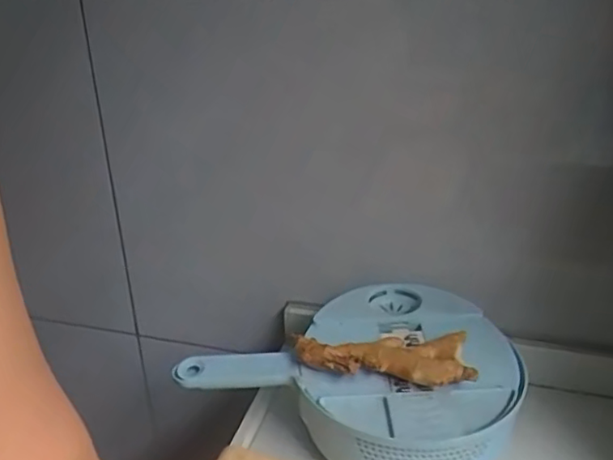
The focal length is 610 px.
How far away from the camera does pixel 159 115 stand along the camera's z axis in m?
0.60

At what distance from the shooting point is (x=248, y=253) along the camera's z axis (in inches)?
25.51

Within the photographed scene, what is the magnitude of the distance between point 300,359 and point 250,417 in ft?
0.27

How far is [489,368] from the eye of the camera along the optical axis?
0.51 meters

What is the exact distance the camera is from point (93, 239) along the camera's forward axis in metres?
0.72

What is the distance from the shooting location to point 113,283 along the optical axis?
2.413ft

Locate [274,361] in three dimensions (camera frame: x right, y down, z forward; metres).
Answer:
(-0.028, 0.114, 0.524)

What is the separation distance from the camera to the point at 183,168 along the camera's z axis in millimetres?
623

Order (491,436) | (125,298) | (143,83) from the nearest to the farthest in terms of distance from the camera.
(491,436), (143,83), (125,298)

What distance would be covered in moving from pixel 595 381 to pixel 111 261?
545 mm

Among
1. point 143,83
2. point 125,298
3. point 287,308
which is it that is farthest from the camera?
point 125,298

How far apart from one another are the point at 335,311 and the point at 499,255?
35.0cm

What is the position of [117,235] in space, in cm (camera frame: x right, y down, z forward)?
(-21.9, 0.6, 70.3)

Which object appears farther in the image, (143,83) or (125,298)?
(125,298)

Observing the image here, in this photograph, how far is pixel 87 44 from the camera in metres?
0.61

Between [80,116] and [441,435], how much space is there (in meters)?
0.48

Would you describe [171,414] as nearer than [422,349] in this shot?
No

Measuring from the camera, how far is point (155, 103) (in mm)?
598

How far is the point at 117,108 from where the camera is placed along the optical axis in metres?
0.62

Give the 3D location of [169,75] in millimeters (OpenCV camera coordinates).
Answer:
(-129, -145, 572)

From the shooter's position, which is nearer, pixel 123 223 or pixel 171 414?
pixel 123 223

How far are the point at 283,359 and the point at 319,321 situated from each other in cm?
5.6

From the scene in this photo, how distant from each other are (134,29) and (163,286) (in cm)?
29.4
